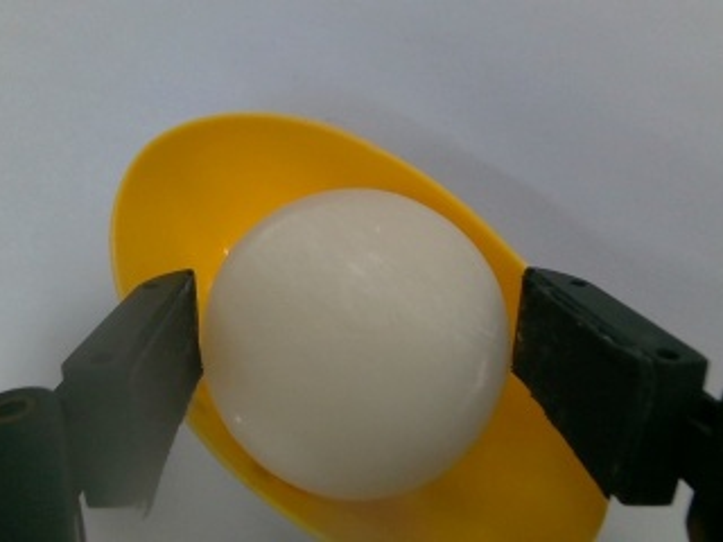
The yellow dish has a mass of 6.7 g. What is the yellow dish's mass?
6.7 g
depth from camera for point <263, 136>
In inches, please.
About 4.9 in.
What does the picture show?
A smooth, whitish round object sits in a yellow curved dish between two dark gripper fingers, over a pale surface.
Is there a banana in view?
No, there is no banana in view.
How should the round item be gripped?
Gently, from opposite sides.
